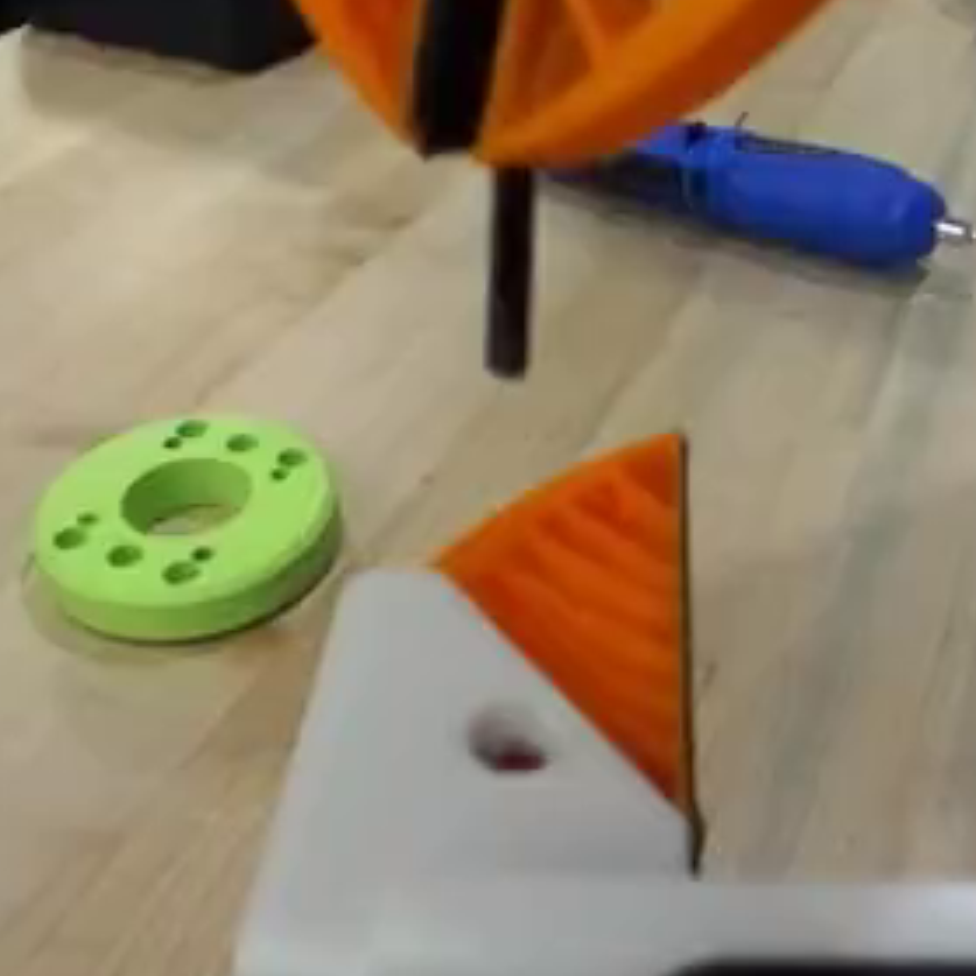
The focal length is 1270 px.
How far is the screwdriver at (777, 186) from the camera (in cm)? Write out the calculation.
Real size ≈ 4.2 cm
Endpoints: (764, 239), (789, 144)
Size in pixels = √((789 - 764)² + (239 - 144)²) = 98 px
Distance from the camera = focal length × real size / size in pixels = 1270 × 4.2 / 98 = 54.4 cm
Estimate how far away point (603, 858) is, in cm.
12.0
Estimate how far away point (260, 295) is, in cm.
52.7
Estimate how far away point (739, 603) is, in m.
0.40
